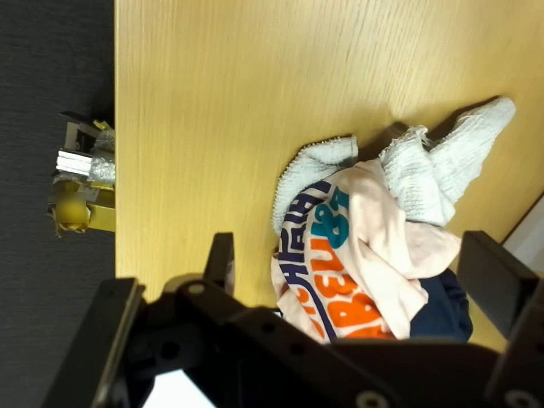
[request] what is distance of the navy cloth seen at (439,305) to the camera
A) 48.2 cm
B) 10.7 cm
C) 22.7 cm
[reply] A
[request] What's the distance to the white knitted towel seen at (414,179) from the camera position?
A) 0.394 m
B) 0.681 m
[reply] A
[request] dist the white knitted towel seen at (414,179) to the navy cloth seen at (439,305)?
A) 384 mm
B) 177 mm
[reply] B
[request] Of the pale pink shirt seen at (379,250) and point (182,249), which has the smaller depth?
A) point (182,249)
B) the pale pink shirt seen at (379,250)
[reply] B
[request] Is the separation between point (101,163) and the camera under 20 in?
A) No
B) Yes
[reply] A
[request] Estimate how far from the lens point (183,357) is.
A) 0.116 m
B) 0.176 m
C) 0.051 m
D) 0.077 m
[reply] A
